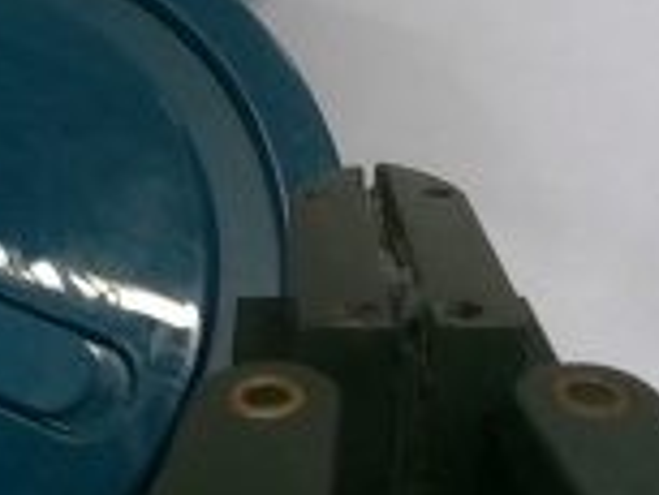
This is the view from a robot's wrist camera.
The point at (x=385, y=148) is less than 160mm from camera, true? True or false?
false

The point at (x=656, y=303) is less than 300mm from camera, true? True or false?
true

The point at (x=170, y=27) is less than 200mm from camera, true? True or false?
true

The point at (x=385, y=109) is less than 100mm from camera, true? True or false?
false

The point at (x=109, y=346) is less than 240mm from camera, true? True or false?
true

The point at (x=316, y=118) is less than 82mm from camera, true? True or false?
false

